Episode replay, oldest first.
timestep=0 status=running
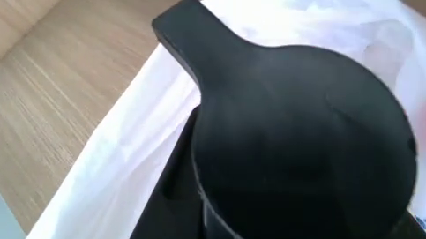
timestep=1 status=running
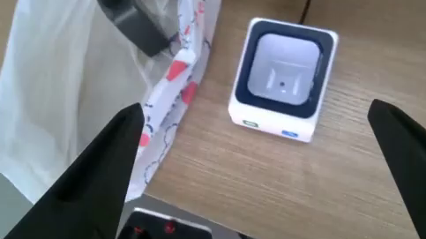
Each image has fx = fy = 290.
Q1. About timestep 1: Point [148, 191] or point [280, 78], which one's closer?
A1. point [280, 78]

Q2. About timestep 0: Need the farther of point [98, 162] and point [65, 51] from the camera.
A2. point [65, 51]

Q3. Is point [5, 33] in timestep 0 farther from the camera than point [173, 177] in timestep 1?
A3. yes

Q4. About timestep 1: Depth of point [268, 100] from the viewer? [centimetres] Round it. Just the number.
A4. 29

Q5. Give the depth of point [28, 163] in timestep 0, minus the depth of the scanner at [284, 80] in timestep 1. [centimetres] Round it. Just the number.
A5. 7

